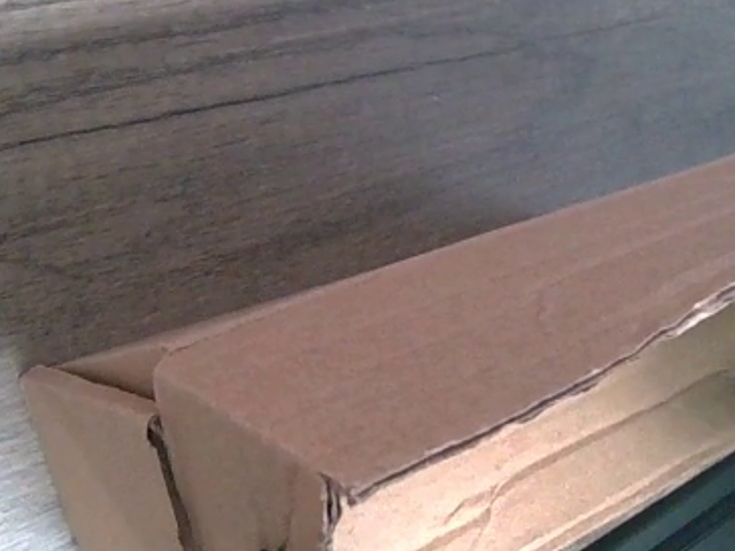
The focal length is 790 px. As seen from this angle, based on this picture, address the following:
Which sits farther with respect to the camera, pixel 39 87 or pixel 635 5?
pixel 635 5

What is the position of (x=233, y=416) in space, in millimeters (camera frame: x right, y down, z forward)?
(-15, 16, 87)

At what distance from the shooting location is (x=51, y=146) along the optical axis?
185mm

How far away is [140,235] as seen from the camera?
19.8 centimetres

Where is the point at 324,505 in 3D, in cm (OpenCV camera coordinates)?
(-0.4, 2.2, 7.4)

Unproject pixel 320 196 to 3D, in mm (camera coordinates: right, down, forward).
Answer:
(-14, -22, 228)

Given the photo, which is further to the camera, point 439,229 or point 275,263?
point 439,229

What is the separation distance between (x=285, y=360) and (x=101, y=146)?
0.116 metres

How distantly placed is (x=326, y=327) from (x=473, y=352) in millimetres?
23

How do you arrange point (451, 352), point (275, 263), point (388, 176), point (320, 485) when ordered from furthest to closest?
1. point (388, 176)
2. point (275, 263)
3. point (451, 352)
4. point (320, 485)

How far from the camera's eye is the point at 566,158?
0.935 ft

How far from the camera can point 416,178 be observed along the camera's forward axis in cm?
24.8

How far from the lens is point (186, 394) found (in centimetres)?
9.5

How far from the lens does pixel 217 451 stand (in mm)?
91

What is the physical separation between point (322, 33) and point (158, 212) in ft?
0.238

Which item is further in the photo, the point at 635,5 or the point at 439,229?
the point at 635,5

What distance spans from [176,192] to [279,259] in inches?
1.37

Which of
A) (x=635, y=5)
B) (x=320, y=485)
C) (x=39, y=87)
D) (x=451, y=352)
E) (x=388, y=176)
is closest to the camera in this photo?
(x=320, y=485)

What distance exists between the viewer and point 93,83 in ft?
0.628

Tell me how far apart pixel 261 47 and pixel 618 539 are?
217 mm

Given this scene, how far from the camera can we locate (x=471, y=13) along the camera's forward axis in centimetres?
26.0

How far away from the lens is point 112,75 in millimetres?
194

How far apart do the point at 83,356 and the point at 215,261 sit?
0.141 feet
